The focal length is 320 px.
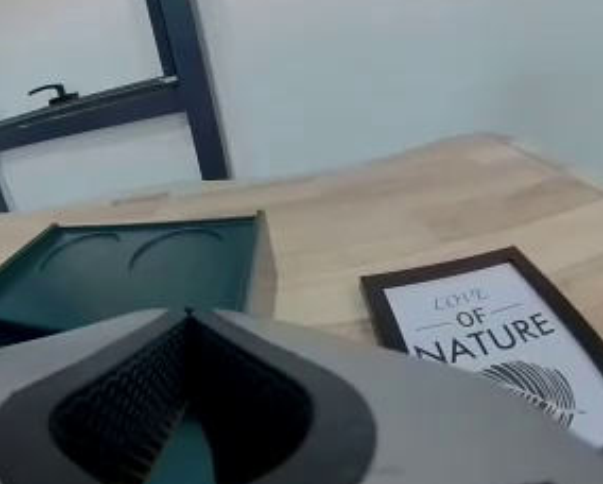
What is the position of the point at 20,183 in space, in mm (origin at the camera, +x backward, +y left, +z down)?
(-830, 964, -149)

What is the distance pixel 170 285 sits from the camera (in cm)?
22.5

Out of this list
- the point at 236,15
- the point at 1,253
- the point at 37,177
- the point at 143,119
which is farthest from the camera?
the point at 37,177

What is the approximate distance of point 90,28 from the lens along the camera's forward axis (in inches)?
23.91

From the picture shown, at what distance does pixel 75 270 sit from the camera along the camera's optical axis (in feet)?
0.794

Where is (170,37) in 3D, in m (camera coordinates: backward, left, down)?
(-0.610, 0.291, -0.482)

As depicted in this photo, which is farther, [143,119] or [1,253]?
[143,119]

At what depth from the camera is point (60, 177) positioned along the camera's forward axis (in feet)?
2.723

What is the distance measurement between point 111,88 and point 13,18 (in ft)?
1.392

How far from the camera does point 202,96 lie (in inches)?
27.75

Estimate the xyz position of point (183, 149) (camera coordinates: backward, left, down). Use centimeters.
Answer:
(-81.4, 31.7, -24.6)

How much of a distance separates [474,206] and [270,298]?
27.4cm

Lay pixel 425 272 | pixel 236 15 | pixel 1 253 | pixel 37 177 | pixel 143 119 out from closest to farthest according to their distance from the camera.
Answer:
pixel 425 272 < pixel 1 253 < pixel 236 15 < pixel 143 119 < pixel 37 177

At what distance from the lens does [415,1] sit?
703 millimetres

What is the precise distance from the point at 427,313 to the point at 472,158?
0.348m

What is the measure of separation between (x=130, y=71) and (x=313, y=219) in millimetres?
683

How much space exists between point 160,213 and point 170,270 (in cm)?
26.5

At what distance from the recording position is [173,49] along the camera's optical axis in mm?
629

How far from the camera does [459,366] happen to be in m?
0.225

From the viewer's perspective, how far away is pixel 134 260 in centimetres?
25.4

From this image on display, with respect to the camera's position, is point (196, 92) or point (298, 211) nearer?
point (298, 211)

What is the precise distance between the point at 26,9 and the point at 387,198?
107.6 centimetres
